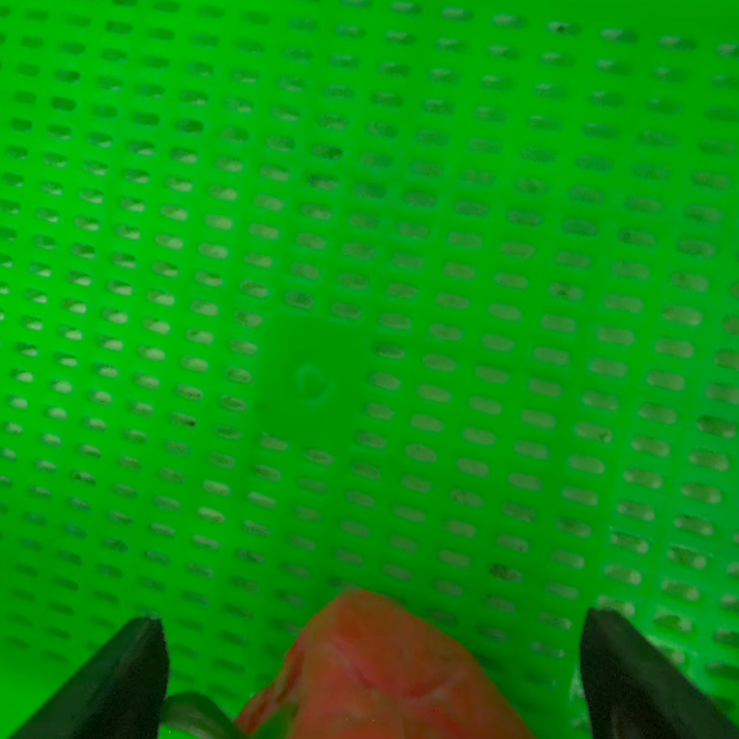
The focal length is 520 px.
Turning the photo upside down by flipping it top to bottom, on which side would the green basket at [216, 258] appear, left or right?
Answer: left
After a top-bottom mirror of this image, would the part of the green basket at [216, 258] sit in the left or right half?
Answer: left
